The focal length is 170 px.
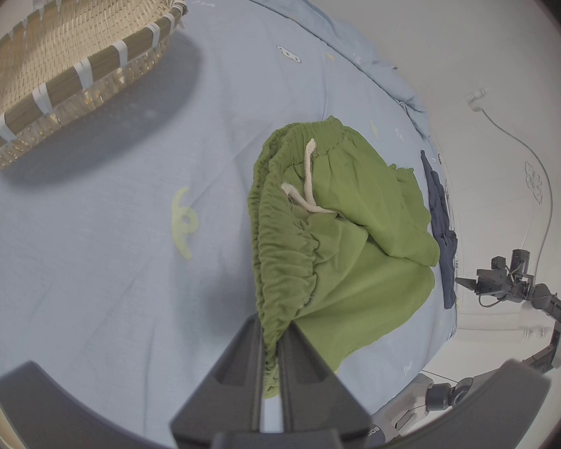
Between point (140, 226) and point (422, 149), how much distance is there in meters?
0.959

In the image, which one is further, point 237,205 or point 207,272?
point 237,205

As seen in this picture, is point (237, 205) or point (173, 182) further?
point (237, 205)

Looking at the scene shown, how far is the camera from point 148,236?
0.104 meters

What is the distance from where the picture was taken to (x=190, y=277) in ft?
0.378

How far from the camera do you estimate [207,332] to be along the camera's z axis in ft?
0.368

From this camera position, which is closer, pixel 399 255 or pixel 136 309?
pixel 136 309

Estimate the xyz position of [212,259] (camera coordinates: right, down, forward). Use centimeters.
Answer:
(-5.2, 2.7, 12.6)

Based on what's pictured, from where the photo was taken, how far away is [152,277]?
10.1 centimetres

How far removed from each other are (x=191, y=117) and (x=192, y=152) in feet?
0.128

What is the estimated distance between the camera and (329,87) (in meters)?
0.274

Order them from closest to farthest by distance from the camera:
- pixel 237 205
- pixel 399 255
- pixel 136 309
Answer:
pixel 136 309
pixel 237 205
pixel 399 255

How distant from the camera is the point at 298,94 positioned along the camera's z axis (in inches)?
8.59

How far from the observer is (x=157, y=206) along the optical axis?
0.364 feet

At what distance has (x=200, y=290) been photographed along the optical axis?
0.117 meters

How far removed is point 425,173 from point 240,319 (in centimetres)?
74.8

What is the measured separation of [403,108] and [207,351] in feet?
3.372

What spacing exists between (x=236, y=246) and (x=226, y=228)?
0.017 m

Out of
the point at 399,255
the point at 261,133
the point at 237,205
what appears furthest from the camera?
the point at 399,255

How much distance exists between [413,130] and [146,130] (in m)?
0.917

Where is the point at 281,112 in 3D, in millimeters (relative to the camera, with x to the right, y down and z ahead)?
(3, -139, 192)

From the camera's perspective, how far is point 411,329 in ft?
0.936

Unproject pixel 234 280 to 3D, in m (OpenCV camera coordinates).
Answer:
(-0.036, 0.045, 0.132)
